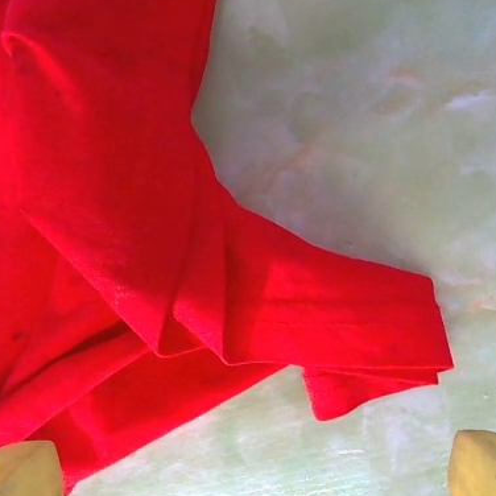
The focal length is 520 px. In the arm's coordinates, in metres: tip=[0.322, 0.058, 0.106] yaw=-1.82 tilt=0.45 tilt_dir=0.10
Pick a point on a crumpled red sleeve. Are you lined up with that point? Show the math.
Crumpled red sleeve: at (347, 325)
Going straight down, the gripper lands at: (289, 373)
Error right in the picture ≈ 0.018 m
Error up in the picture ≈ 0.015 m
Picture right, in the arm's axes = (cos(yaw), sin(yaw)) = (cos(-1.82), sin(-1.82)) = (-0.247, -0.969)
Picture up, in the arm's axes = (-sin(yaw), cos(yaw)) = (0.969, -0.247)
Move = error right × picture right + error up × picture up = 0.018 × (-0.247, -0.969) + 0.015 × (0.969, -0.247) = (0.010, -0.021) m
Goal = tip + move = (0.322, 0.058) + (0.010, -0.021) = (0.332, 0.037) m
Distance to move = √(0.010² + (-0.021)²) = 0.023 m
Lined up (within 0.02 m)? 0.023 ≥ 0.02, so no
